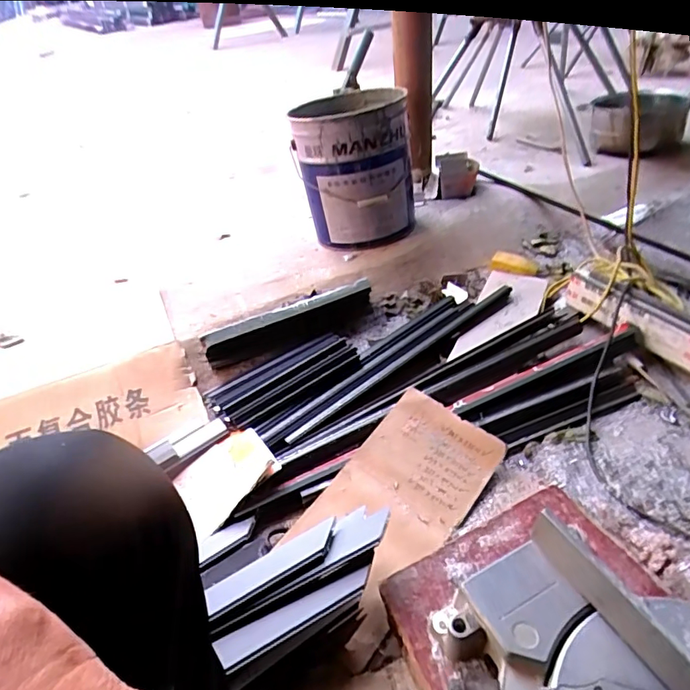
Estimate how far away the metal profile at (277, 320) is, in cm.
103.9
